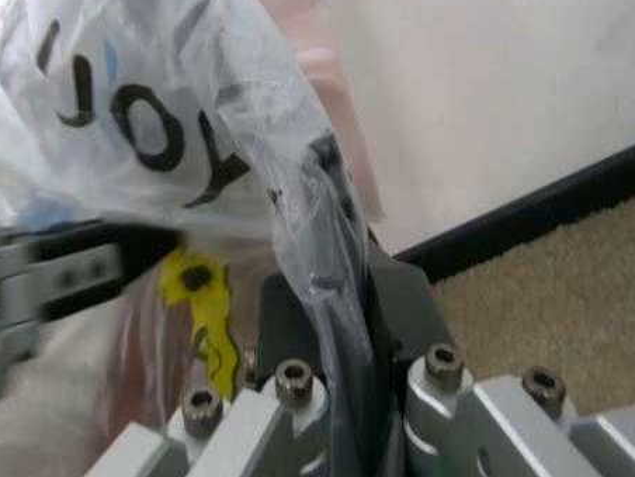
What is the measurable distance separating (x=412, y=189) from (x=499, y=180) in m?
0.089

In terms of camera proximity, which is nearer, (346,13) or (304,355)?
(304,355)

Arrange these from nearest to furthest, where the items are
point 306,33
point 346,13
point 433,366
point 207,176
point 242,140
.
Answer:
1. point 433,366
2. point 242,140
3. point 207,176
4. point 306,33
5. point 346,13

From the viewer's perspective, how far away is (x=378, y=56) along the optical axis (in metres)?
0.420

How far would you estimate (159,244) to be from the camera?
165mm

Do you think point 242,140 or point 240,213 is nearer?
point 242,140

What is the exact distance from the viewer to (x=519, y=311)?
50.3 cm

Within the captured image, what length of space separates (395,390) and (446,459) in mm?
13

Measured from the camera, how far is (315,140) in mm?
110

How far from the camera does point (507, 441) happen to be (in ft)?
0.235

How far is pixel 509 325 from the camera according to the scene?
19.70 inches

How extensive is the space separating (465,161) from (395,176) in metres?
0.071

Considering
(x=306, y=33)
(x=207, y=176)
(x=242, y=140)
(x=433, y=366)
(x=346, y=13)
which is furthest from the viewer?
(x=346, y=13)

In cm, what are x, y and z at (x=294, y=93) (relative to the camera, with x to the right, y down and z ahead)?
(-0.6, -2.7, 11.5)

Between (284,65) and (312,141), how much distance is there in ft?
0.062

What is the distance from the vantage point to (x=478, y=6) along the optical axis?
0.401m

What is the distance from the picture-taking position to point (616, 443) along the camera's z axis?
2.89 inches

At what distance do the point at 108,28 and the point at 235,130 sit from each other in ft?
0.165

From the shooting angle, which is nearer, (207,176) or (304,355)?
(304,355)

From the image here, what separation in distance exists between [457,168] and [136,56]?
1.318 ft

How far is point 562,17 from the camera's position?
1.353ft

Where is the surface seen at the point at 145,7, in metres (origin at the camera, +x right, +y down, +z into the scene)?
(-0.049, -0.049, 0.127)

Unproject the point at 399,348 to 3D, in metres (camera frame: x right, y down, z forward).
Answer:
(0.017, 0.017, 0.096)
